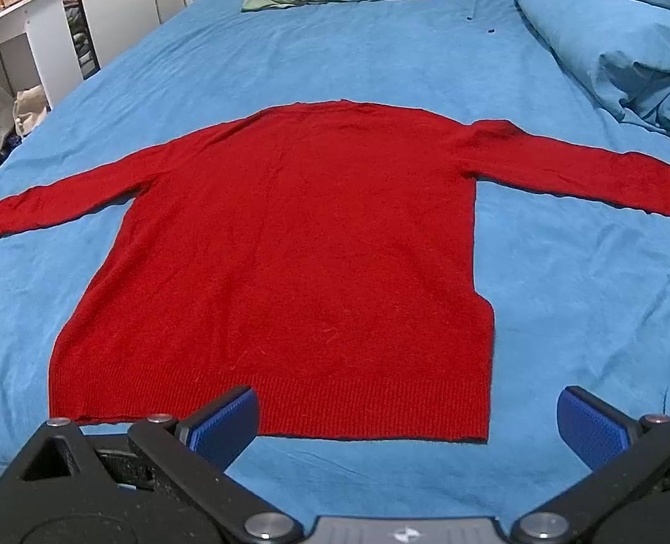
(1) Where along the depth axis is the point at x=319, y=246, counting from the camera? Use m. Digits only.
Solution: 0.510
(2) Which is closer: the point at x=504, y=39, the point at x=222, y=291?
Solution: point at x=222, y=291
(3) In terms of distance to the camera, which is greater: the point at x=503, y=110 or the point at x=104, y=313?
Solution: point at x=503, y=110
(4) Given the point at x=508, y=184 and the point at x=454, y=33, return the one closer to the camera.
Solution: point at x=508, y=184
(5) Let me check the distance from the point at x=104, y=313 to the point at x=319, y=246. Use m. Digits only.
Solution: 0.253
